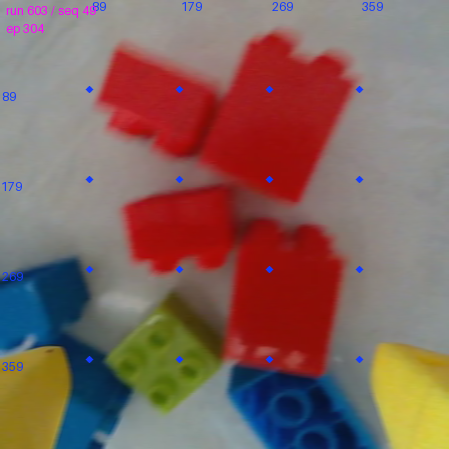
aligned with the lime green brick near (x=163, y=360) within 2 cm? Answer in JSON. {"estimate": false}
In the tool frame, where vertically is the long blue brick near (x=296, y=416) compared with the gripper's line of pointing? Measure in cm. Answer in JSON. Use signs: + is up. {"up_cm": -4.3}
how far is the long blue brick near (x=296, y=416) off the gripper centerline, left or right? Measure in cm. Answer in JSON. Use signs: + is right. {"right_cm": 2.8}
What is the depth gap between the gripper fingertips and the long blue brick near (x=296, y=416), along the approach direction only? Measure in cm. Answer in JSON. {"estimate_cm": 1.7}
